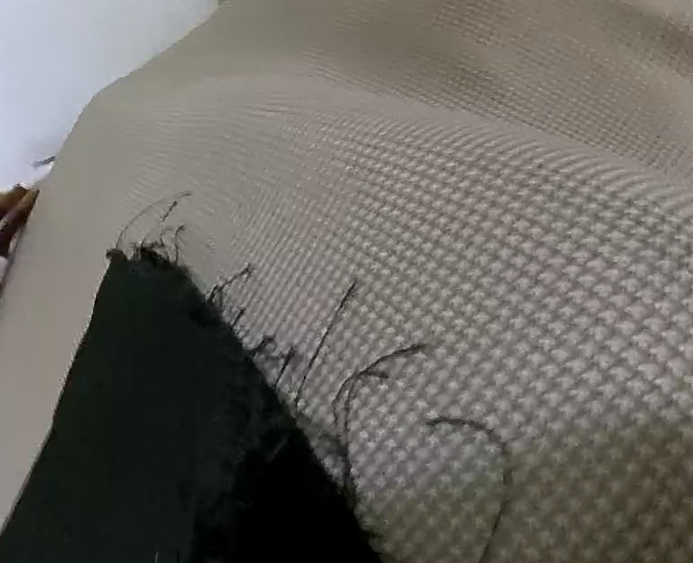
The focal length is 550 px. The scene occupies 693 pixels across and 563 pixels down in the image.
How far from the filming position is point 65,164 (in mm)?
462

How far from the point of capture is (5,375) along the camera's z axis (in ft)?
1.165

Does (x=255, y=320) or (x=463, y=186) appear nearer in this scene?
(x=463, y=186)

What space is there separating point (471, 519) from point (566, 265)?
1.79 inches

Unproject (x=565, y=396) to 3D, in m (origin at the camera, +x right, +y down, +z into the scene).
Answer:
(0.035, 0.016, 0.082)

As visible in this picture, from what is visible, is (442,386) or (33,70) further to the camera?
(33,70)

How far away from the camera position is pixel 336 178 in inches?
5.94

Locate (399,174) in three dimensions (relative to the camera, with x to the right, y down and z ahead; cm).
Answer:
(1.3, -2.6, 13.3)

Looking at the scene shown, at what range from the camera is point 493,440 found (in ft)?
0.286

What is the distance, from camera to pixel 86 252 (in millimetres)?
299

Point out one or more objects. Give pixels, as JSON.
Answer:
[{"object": "jeans", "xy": [165, 391]}]

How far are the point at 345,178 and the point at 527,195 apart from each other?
0.056 m

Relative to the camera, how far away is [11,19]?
535 mm

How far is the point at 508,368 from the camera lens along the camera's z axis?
0.299 feet

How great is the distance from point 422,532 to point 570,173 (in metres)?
0.072

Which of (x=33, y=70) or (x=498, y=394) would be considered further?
(x=33, y=70)

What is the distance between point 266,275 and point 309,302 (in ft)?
0.077

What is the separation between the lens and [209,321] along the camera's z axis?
0.158m
